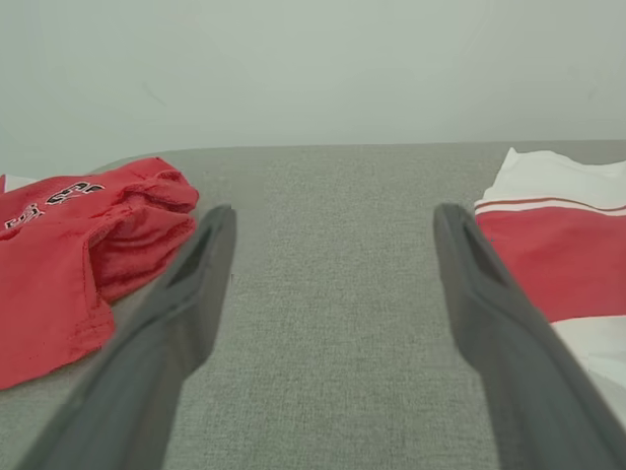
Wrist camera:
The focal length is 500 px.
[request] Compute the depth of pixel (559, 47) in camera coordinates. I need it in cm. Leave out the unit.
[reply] 58.7
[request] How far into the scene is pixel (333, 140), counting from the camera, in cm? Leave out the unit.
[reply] 67.9
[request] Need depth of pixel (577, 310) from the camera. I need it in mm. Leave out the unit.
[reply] 269
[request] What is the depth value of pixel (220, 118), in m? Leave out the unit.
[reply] 0.676
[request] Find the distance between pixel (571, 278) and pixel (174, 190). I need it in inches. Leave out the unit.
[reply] 10.5
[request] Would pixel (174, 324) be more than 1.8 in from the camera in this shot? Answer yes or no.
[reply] Yes
